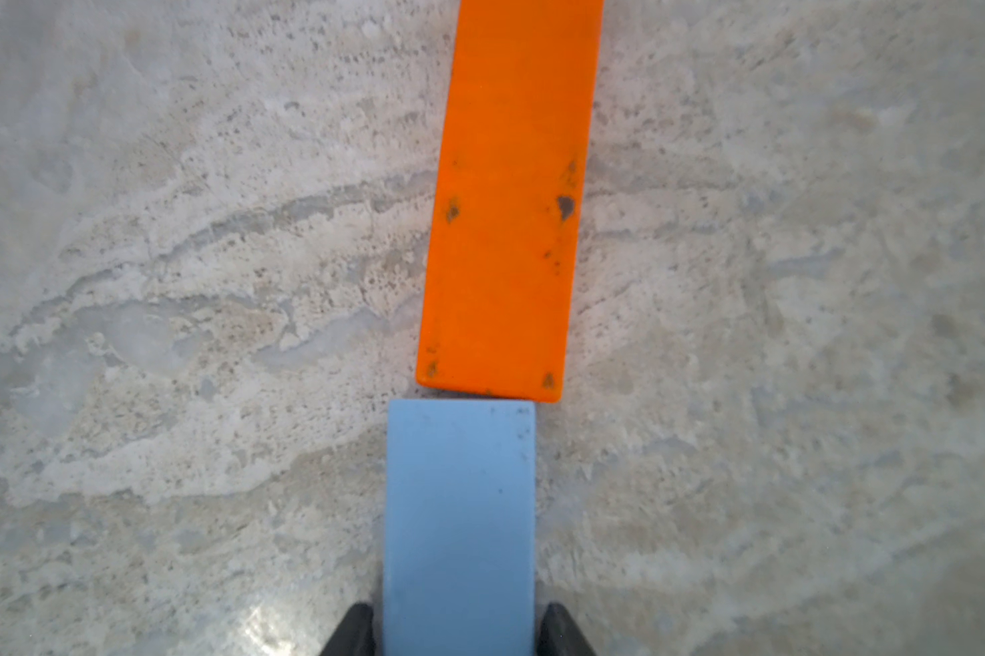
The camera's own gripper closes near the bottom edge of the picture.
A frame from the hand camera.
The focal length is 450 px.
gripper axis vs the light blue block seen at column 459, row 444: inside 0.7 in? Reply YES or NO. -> NO.
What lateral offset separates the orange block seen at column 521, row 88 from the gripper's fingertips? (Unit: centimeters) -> Roughly 1.1 cm to the right.
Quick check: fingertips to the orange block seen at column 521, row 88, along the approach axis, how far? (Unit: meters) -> 0.041 m.
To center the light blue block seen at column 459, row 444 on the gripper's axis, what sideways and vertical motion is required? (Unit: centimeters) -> Move the gripper 0.1 cm to the left and 3.8 cm up.
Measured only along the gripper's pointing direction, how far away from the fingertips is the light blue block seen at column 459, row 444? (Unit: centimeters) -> The light blue block seen at column 459, row 444: 0.9 cm.
